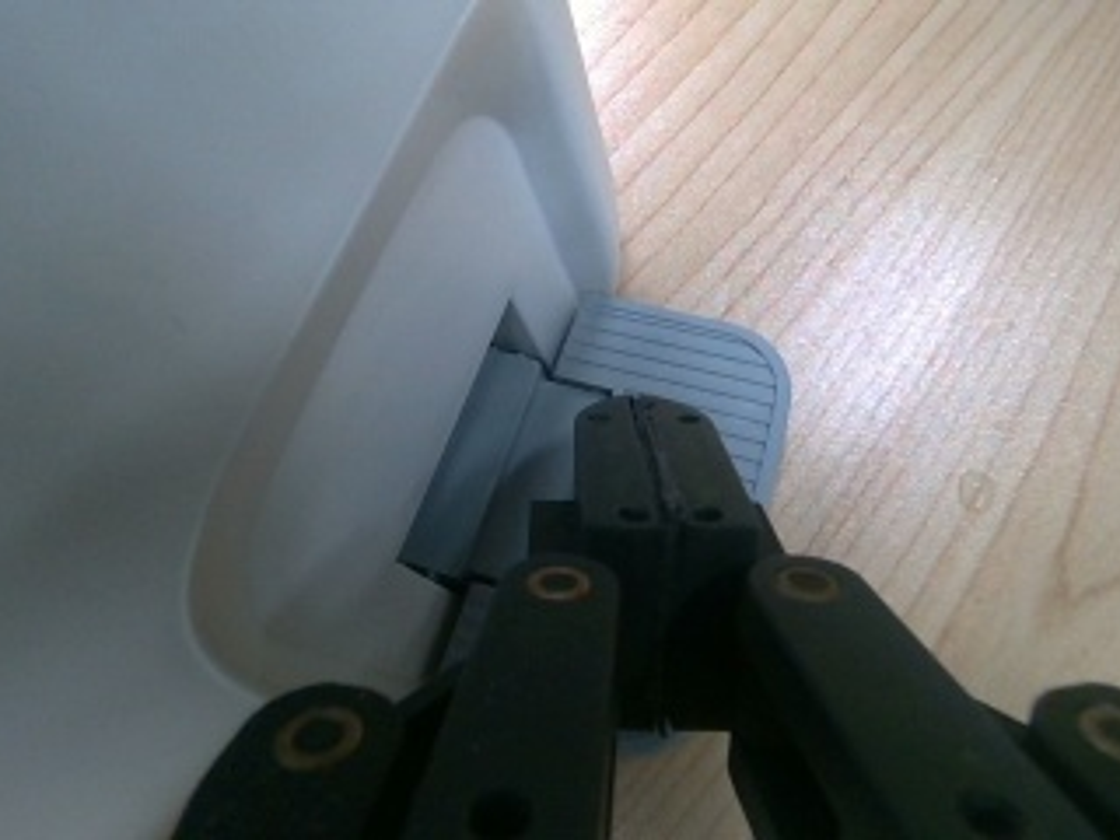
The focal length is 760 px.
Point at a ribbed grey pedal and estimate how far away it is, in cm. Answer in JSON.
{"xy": [638, 348], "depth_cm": 11.1}
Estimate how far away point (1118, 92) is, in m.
0.13
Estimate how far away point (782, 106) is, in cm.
15.1
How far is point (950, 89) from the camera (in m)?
0.14
